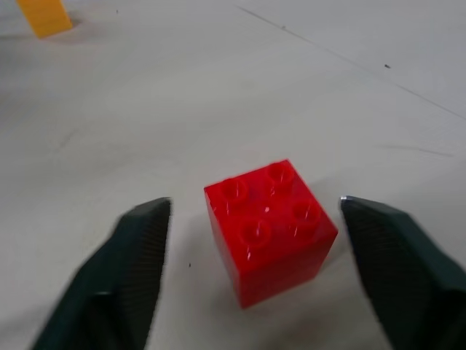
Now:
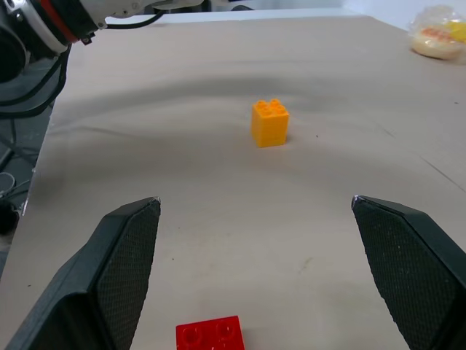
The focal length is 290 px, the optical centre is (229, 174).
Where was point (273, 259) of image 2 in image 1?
[27, 150]
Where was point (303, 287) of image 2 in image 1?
[55, 168]
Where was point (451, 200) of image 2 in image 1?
[260, 37]
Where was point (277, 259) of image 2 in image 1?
[32, 149]
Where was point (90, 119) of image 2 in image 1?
out of view
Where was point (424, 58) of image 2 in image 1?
out of view
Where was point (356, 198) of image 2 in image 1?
on the gripper
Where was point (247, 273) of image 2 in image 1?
out of view
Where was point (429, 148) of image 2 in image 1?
out of view
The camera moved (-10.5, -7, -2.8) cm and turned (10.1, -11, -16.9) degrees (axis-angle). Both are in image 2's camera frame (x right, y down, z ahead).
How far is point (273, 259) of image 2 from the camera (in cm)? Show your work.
Same point in image 1: (27, 150)
Lens distortion: small
With the camera's turn undone = (27, 150) rotated by (-10.1, 11, 16.9) degrees = (109, 157)
Disparity in x = 109 − 273 = -164 px
Pixels from centre = 109 − 229 = -120 px
Depth = (focal length × move right − pixels from centre × move ahead) / disparity = (290 × (-10.5) − (-120) × (-2.8)) / (-164) = (-3045 − 336) / (-164) = -3381 / (-164) = 20.6 cm
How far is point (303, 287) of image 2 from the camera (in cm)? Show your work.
Same point in image 1: (55, 168)
Lens distortion: small
With the camera's turn undone = (55, 168) rotated by (-10.1, 11, 16.9) degrees = (124, 179)
Disparity in x = 124 − 303 = -179 px
Pixels from centre = 124 − 229 = -105 px
Depth = (focal length × move right − pixels from centre × move ahead) / disparity = (290 × (-10.5) − (-105) × (-2.8)) / (-179) = (-3045 − 294) / (-179) = -3339 / (-179) = 18.7 cm
